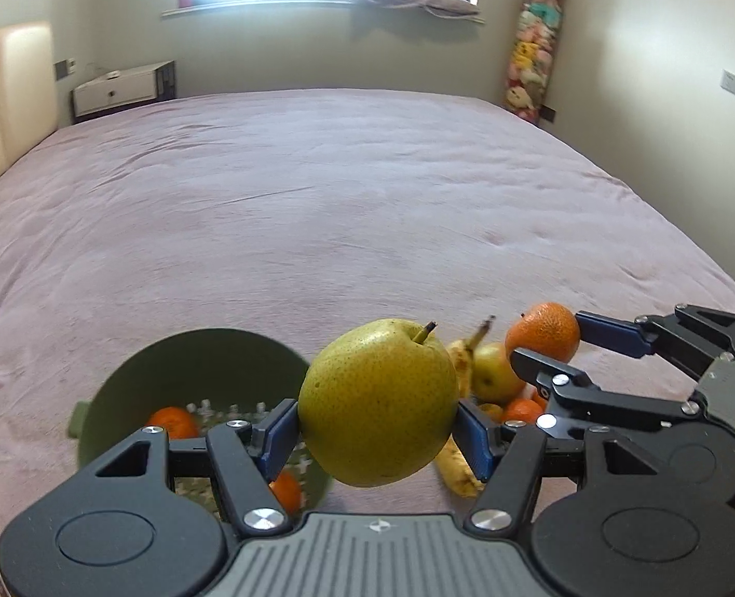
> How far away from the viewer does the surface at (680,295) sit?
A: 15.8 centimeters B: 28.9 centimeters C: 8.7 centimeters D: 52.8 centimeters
D
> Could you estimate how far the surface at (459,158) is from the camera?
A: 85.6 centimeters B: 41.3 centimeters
A
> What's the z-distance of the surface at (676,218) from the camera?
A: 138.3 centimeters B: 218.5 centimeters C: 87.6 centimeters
A
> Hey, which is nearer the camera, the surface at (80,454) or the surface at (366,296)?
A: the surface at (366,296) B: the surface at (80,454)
B
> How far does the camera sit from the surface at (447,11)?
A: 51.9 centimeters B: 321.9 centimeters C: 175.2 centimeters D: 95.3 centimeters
C
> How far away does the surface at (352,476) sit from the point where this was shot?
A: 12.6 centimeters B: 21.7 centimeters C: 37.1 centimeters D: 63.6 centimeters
A
